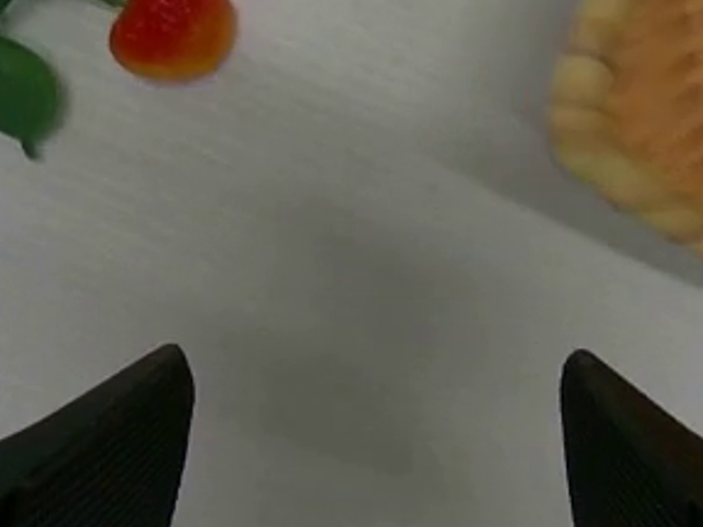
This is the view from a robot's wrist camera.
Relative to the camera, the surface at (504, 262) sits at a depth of twenty-two centimetres.
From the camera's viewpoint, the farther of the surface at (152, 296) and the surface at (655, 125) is the surface at (152, 296).
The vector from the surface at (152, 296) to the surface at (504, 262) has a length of eight centimetres.
